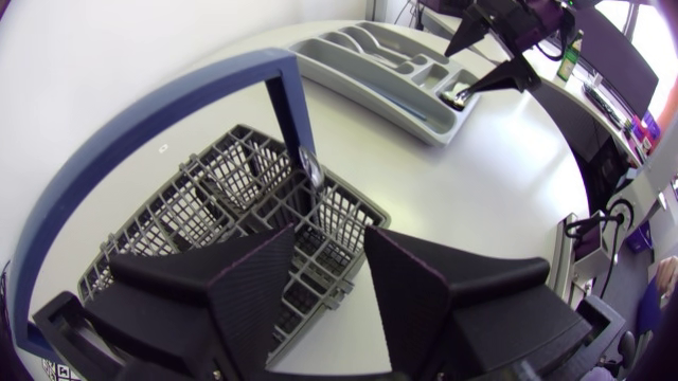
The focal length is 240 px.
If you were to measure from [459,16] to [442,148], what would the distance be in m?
1.058

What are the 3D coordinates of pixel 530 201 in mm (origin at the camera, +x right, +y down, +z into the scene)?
(321, 46, 282)

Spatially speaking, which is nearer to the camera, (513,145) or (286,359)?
(286,359)

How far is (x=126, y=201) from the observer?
0.278 meters

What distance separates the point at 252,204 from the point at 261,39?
2.058 feet

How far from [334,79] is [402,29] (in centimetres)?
48.8

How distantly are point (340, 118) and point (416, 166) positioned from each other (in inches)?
5.66

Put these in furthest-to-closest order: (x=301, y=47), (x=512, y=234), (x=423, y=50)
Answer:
(x=423, y=50), (x=301, y=47), (x=512, y=234)

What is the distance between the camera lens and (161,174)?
1.019 feet

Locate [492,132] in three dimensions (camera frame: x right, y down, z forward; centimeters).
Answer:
(30.6, -7.5, 37.2)

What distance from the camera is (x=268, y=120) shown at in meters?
0.377

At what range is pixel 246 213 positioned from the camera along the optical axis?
144 mm

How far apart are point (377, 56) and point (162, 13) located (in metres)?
0.549

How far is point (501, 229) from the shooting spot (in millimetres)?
259

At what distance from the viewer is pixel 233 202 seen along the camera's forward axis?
0.152 m

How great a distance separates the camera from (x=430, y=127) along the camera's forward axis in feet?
1.209

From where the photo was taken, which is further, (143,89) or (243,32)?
(243,32)

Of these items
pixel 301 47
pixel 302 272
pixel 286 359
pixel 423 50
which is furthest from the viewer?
pixel 423 50

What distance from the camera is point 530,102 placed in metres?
0.461

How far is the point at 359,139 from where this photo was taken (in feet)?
1.153

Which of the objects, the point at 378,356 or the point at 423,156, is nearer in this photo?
the point at 378,356

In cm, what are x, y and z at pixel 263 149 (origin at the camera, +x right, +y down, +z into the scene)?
(-5.1, -1.8, 18.0)

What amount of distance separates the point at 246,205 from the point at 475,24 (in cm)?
36.4
